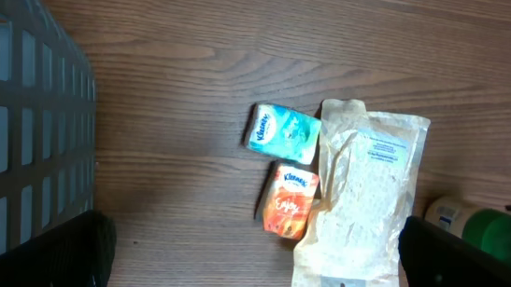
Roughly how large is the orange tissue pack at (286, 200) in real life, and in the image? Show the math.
Actual size ≈ 7.4 cm
Endpoints: (276, 232), (297, 169)
Apparent size = √((297 − 276)² + (232 − 169)²) = 66 px
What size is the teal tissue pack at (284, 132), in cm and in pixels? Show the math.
Actual size ≈ 7.5 cm
Endpoints: (250, 124), (316, 141)
Apparent size = √((316 − 250)² + (141 − 124)²) = 68 px
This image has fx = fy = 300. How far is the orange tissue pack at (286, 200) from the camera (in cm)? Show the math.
Depth = focal length × actual size / apparent size = 300 × 7.4 / 66 = 33.6 cm
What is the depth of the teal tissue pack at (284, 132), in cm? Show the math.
Depth = focal length × actual size / apparent size = 300 × 7.5 / 68 = 33.1 cm
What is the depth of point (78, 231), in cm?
8.0
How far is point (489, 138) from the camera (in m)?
0.419
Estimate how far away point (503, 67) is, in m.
0.423
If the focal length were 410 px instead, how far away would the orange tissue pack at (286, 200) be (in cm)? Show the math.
Depth = focal length × actual size / apparent size = 410 × 7.4 / 66 = 46.0 cm
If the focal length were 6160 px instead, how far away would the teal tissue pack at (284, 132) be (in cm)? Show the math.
Depth = focal length × actual size / apparent size = 6160 × 7.5 / 68 = 679.4 cm
